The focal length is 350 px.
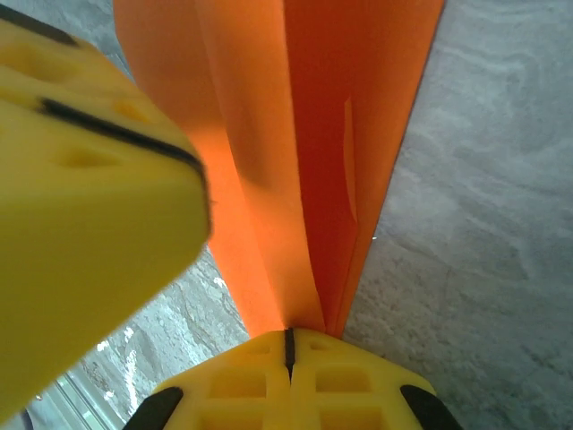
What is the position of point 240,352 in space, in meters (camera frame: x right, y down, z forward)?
(-0.010, 0.030, 0.077)

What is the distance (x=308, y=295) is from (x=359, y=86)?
0.159 ft

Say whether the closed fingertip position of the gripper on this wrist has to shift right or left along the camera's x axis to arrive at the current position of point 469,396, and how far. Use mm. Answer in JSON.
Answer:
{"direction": "right", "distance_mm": 35}

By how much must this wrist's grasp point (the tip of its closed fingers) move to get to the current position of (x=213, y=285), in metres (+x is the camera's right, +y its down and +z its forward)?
(-0.025, -0.013, 0.019)

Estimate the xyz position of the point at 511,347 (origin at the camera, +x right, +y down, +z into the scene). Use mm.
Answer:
(40, 24, 62)

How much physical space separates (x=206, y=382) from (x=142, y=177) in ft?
0.14

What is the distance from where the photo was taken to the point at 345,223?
0.07 meters

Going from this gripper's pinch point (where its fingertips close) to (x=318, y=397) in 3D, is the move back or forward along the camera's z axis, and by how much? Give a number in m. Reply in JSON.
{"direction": "back", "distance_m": 0.034}

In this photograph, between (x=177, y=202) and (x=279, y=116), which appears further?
(x=279, y=116)

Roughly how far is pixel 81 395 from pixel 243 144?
255 millimetres

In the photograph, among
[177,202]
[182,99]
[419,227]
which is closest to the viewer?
[177,202]

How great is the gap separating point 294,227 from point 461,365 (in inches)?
1.74

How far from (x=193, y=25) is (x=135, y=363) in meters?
0.15

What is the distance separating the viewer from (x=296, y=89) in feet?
0.23

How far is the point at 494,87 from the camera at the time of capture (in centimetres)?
5.4

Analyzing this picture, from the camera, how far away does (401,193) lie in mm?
67

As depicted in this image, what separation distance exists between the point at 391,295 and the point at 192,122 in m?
0.07

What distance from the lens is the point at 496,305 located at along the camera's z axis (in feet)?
0.20

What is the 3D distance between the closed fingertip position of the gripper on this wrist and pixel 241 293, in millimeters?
21

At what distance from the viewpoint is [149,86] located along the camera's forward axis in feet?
0.33

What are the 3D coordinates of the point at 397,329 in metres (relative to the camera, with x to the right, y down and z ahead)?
(0.024, 0.025, 0.075)

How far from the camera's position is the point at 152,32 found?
9.3cm

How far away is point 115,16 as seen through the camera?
105mm

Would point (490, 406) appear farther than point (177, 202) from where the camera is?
Yes

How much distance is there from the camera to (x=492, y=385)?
66mm

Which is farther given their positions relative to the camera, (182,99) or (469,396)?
(182,99)

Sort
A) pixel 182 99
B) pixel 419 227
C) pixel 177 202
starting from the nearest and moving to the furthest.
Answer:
pixel 177 202
pixel 419 227
pixel 182 99
